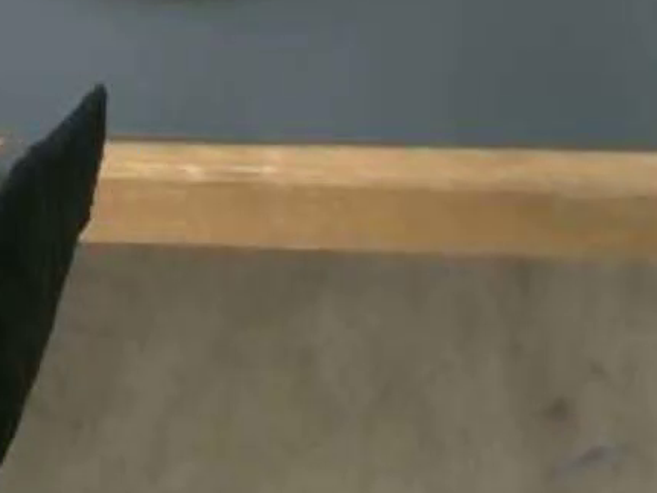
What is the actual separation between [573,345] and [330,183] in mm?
972

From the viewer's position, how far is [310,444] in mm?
1009

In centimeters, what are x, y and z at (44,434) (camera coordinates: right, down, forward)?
(-37.9, 18.6, 101.6)

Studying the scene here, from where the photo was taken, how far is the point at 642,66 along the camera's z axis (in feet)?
0.670

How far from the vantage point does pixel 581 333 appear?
1095mm

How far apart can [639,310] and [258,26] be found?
1.035 meters

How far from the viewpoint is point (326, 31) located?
0.678ft

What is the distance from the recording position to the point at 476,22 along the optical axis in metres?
0.211

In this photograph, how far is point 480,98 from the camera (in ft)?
0.646

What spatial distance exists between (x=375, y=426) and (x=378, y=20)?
847 millimetres

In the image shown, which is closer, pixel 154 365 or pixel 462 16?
pixel 462 16

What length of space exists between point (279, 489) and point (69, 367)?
13.01 inches

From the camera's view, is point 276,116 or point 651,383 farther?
point 651,383

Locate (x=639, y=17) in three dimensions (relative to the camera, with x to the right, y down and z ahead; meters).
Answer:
(0.092, -0.051, 0.214)

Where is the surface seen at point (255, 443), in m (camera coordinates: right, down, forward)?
(-0.097, 0.193, 1.012)

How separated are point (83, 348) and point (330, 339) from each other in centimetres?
35.3

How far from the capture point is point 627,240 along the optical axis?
0.196 meters

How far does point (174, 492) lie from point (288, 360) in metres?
0.203

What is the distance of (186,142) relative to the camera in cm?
18.8

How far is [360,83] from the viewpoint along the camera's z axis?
0.199 metres
